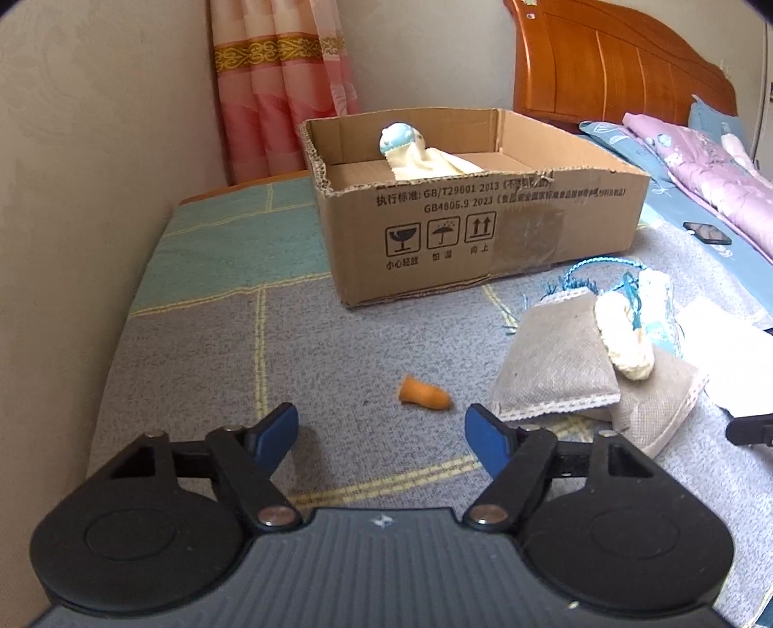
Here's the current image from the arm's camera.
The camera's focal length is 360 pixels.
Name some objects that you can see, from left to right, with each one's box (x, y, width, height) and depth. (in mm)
pink curtain: [211, 0, 147, 183], 581 mm
cardboard box: [300, 108, 349, 198], 194 mm
blue and white toy: [379, 122, 46, 34], 337 mm
small orange object: [398, 375, 54, 35], 161 mm
gray fabric pouch: [490, 288, 130, 132], 141 mm
blue pillow: [579, 121, 96, 67], 858 mm
white rope tassel: [594, 292, 61, 89], 118 mm
gray fabric pouch: [608, 345, 99, 112], 121 mm
blue braided cord: [622, 272, 20, 57], 150 mm

